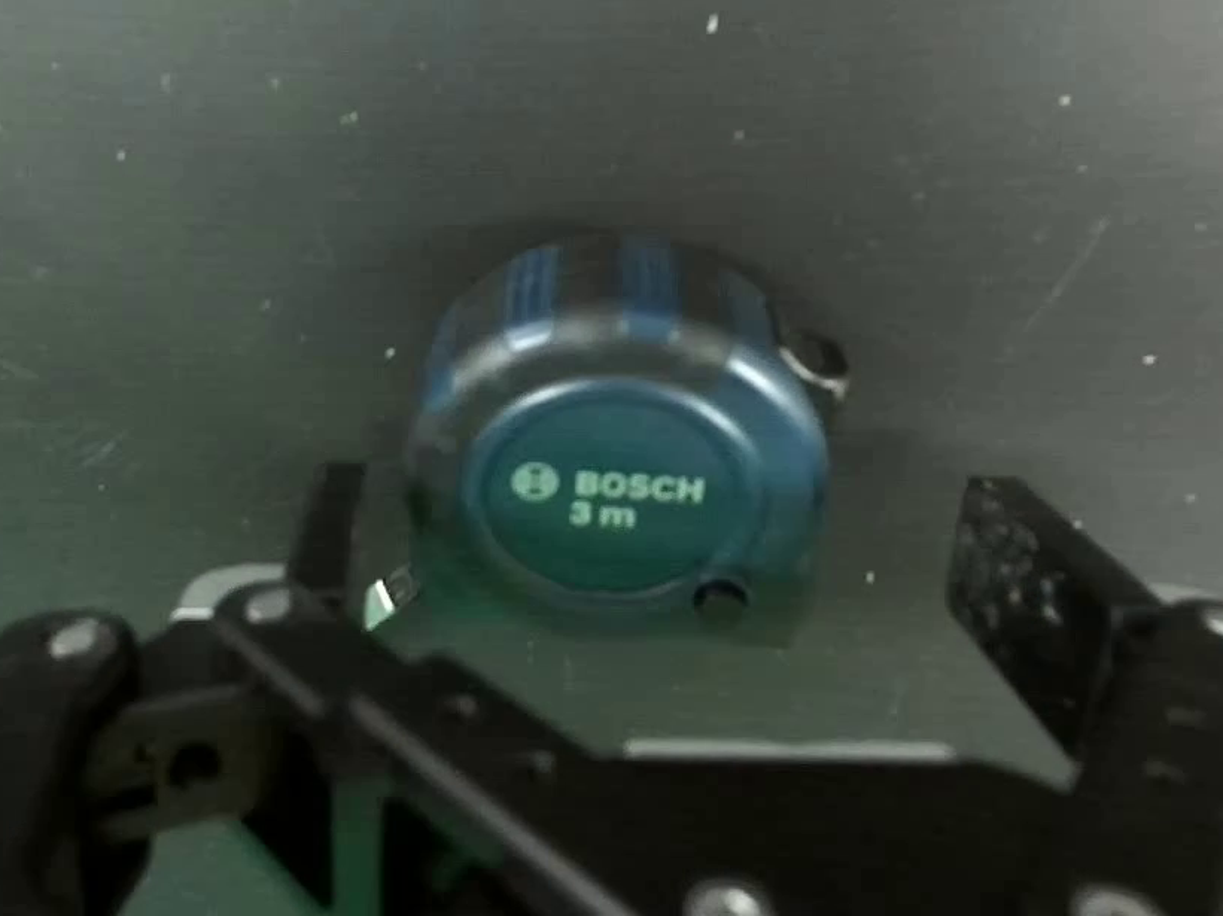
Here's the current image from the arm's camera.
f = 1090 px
> Give me the range from the camera to the tape measure. In centimeters, please. No need to be exact.
15
> I need the width of the tape measure. In centimeters, please. No need to be exact.
6
